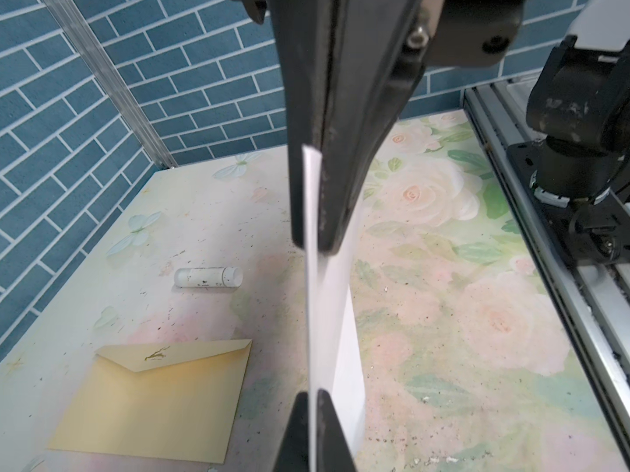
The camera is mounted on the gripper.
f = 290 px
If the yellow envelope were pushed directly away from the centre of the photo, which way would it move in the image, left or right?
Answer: left
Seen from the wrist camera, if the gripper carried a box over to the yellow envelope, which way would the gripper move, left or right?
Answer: left
